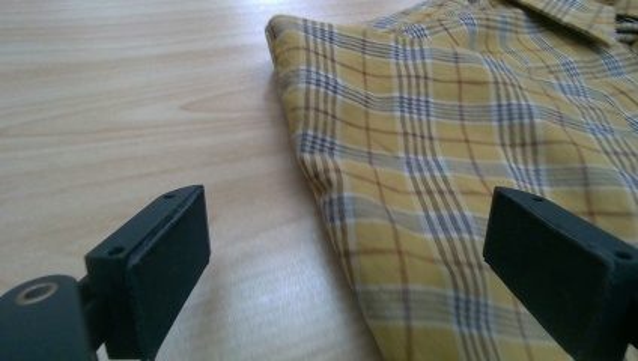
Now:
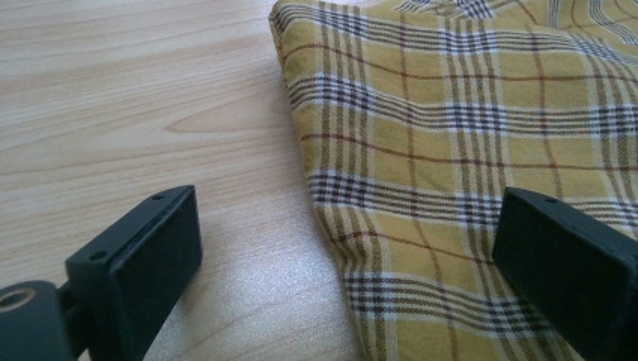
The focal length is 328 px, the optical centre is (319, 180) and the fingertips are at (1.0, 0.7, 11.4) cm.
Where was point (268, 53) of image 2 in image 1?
[262, 58]
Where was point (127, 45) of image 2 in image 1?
[146, 45]
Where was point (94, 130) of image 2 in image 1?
[122, 106]
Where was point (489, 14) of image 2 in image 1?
[427, 38]
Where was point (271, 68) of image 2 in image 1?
[264, 69]
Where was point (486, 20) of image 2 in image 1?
[424, 40]
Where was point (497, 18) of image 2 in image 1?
[432, 40]
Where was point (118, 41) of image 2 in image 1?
[138, 41]
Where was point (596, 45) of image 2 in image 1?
[498, 63]
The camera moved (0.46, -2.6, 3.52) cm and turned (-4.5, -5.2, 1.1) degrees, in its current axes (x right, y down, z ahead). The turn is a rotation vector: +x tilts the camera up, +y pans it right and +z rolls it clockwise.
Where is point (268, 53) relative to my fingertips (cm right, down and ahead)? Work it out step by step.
In image 1: (262, 58)
Lens distortion: small
Without the rotation = (262, 58) rotated by (4.5, 5.2, -1.1) degrees = (288, 30)
Parallax in y = 30 - 53 = -23 px
Pixels from centre = 30 - 180 = -150 px
Depth = (focal length * move down - pixels from centre * move ahead) / parallax = (328 * (-2.6) - (-150) * 3.52) / (-23) = (-852.8 - (-528)) / (-23) = -324.8 / (-23) = 14.1 cm
Right of the camera = (x - centre x) * depth / focal length = (268 - 319) * 14.1 / 328 = -2.2 cm
Down from the camera = (y - centre y) * depth / focal length = (53 - 180) * 14.1 / 328 = -5.5 cm
Offset = (right, down, depth) - fingertips = (-2.2, -5.5, 14.1) - (1.0, 0.7, 11.4) = (-3.2, -6.2, 2.7) cm
Between the fingers? no
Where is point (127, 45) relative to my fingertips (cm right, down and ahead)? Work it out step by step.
In image 1: (146, 45)
Lens distortion: small
Without the rotation = (146, 45) rotated by (4.5, 5.2, -1.1) degrees = (174, 24)
Parallax in x = 174 - 127 = 47 px
Pixels from centre = 174 - 319 = -145 px
Depth = (focal length * move right - pixels from centre * move ahead) / parallax = (328 * 0.46 - (-145) * 3.52) / 47 = (150.88 - (-510.4)) / 47 = 661.28 / 47 = 14.1 cm
Right of the camera = (x - centre x) * depth / focal length = (127 - 319) * 14.1 / 328 = -8.3 cm
Down from the camera = (y - centre y) * depth / focal length = (45 - 180) * 14.1 / 328 = -5.8 cm
Offset = (right, down, depth) - fingertips = (-8.3, -5.8, 14.1) - (1.0, 0.7, 11.4) = (-9.3, -6.5, 2.7) cm
Between the fingers? no
